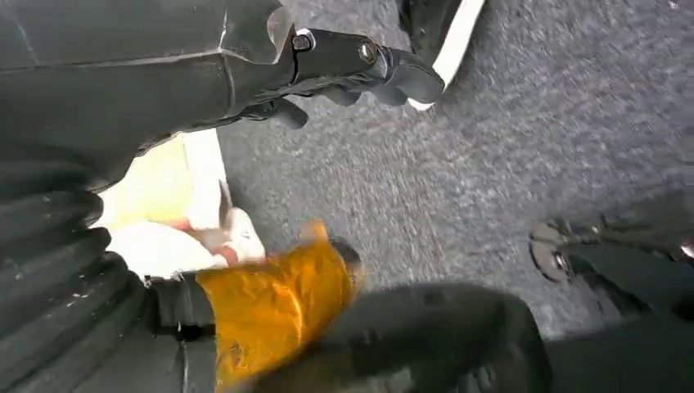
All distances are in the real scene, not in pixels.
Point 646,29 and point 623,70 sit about 0.7 inches from each other.
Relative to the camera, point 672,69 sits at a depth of 6.1 inches.
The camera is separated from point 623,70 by 6.5 inches.
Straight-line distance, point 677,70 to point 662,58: 0.3 inches.
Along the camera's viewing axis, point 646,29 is 6.2 inches out.
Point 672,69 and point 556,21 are 2.2 inches apart.
